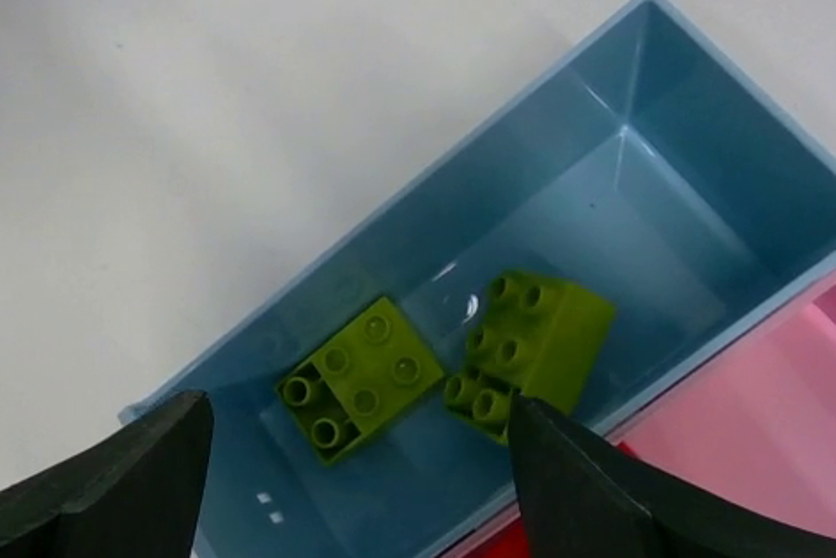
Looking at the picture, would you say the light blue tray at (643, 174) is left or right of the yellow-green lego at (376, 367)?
right
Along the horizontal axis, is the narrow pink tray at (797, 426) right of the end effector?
Yes.
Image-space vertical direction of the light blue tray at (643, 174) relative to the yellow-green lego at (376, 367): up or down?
up
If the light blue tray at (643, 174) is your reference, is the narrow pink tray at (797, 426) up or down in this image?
down
